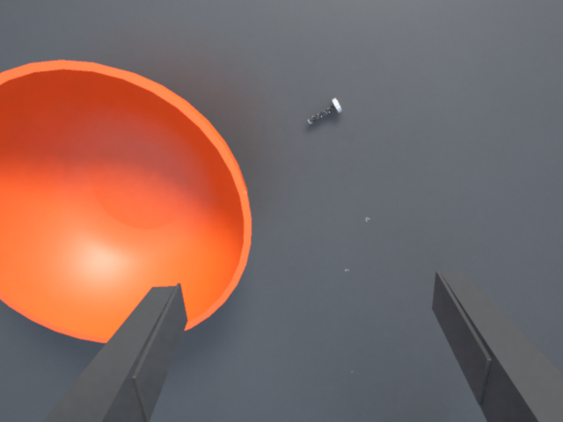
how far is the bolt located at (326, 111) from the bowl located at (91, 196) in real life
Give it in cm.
13.0cm

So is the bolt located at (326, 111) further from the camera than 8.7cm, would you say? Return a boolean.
True

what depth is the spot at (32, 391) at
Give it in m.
0.279m

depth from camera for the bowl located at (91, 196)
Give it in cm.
21.9cm

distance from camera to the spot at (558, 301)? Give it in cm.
23.6cm

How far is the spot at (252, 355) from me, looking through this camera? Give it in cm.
26.1cm

